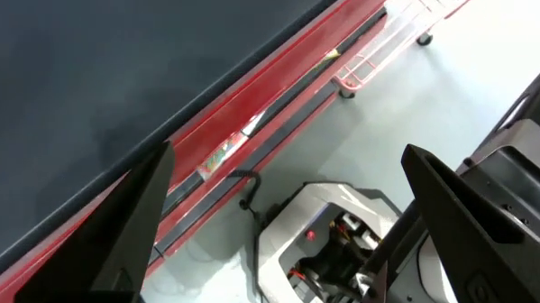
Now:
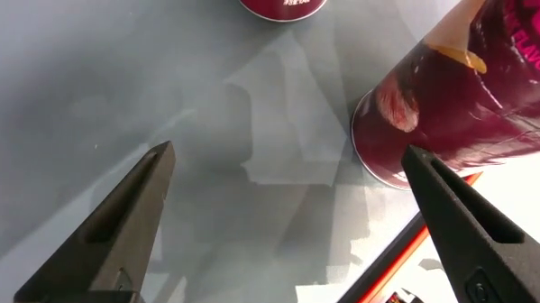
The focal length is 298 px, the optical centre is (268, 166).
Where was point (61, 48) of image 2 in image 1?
out of view
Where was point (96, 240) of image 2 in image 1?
on the gripper
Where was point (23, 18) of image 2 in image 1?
out of view
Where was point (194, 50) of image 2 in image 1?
out of view
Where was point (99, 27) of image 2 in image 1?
out of view
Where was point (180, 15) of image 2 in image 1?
out of view
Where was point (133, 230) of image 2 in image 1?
on the gripper
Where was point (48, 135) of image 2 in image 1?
out of view
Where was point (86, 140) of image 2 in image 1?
out of view
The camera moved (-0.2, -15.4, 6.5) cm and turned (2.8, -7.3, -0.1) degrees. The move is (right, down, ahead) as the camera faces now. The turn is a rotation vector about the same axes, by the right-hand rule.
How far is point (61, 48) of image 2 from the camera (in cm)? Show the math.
Same point in image 1: out of view, so can't triangulate
Estimated depth ≈ 18.6 cm
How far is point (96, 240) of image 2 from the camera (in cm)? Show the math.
Same point in image 1: it moves with the camera, so can't triangulate
Estimated depth ≈ 8.4 cm
